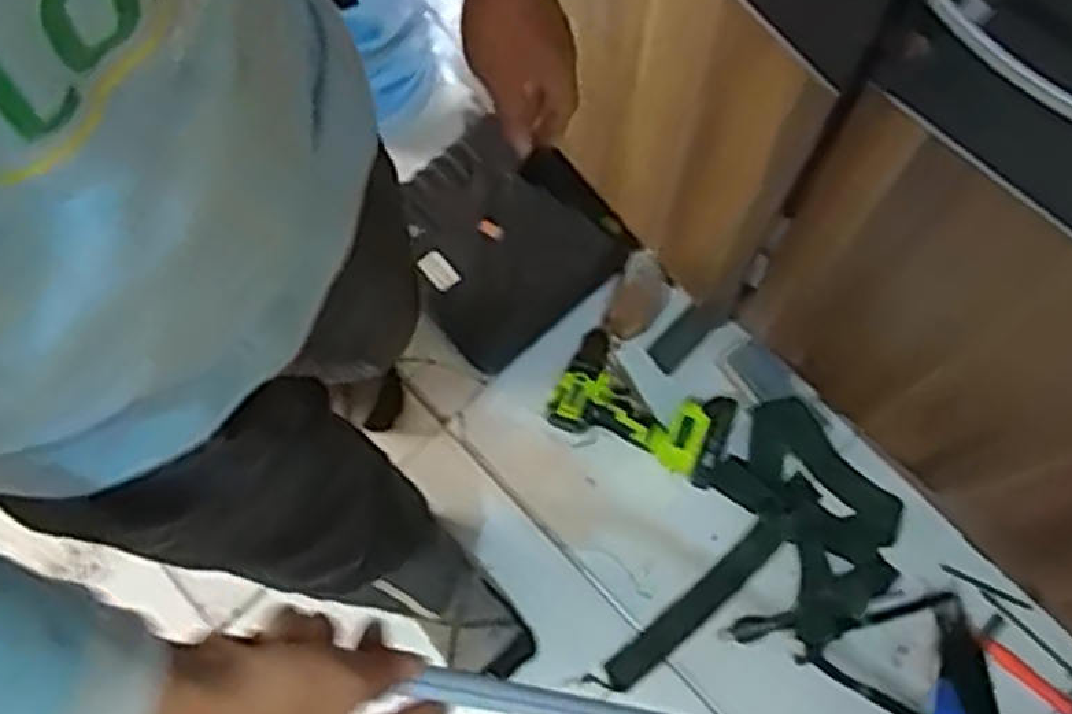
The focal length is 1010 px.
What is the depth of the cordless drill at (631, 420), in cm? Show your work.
Opposite edges: (563, 373), (724, 454)
Real span ≈ 24.3 cm
Span in the image = √((724 − 563)² + (454 − 373)²) = 180 px
Distance from the camera = focal length × real span ÷ span in the image = 1010 × 24.3 ÷ 180 = 136.3 cm
